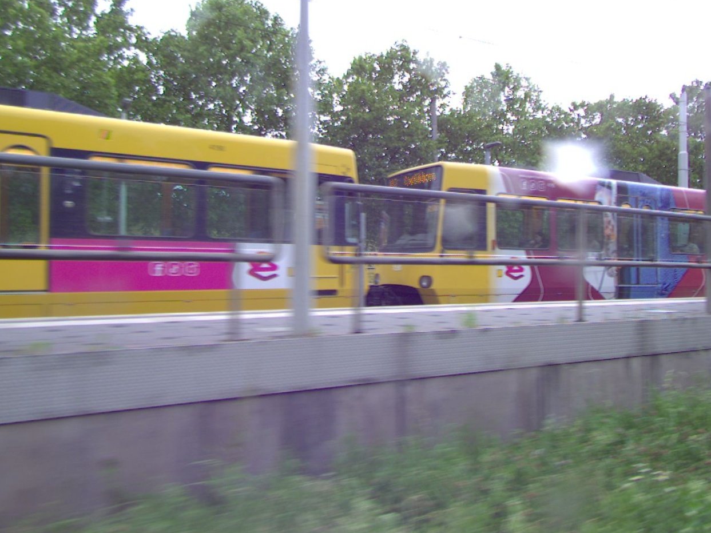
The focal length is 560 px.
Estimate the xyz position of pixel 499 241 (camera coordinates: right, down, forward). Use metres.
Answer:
(2.92, -0.50, 11.52)

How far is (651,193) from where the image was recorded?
13939 mm

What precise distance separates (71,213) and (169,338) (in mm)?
5386

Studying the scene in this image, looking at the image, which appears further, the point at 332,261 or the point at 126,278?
the point at 126,278

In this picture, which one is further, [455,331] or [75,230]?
[75,230]

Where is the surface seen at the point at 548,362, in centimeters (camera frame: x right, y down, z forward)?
(139, 67, 409)

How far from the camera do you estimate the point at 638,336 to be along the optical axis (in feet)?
15.1

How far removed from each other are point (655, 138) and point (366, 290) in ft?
130

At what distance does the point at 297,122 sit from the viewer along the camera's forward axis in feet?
10.7

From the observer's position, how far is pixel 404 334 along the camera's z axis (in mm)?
3479

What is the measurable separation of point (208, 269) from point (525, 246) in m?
6.72

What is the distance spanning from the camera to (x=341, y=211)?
3.37 meters

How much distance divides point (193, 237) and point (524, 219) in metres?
9.62

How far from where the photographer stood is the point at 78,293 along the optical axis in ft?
25.5

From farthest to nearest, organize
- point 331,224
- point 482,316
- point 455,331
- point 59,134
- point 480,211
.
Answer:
point 480,211, point 59,134, point 482,316, point 455,331, point 331,224

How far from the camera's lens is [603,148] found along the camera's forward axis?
41.4 metres

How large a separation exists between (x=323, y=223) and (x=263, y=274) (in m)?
5.99

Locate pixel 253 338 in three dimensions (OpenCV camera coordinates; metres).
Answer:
(-0.58, 0.39, 3.19)

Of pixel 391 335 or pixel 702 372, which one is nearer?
pixel 391 335

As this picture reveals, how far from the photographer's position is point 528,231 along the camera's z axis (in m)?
15.1

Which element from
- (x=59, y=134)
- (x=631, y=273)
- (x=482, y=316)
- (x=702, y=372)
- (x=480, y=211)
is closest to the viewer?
(x=482, y=316)

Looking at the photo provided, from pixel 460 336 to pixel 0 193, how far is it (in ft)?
8.84

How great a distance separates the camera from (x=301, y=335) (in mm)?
3172
